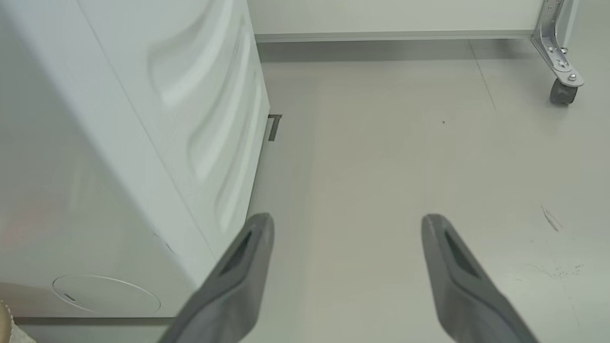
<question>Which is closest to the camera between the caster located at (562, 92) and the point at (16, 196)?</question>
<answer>the point at (16, 196)</answer>
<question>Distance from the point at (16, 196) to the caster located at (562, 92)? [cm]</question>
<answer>84.7 centimetres</answer>
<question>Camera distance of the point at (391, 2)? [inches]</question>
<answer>31.7 inches</answer>
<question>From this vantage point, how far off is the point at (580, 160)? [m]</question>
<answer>0.628 metres</answer>
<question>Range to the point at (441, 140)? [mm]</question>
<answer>700 millimetres</answer>
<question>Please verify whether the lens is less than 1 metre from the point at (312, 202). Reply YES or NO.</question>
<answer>YES</answer>
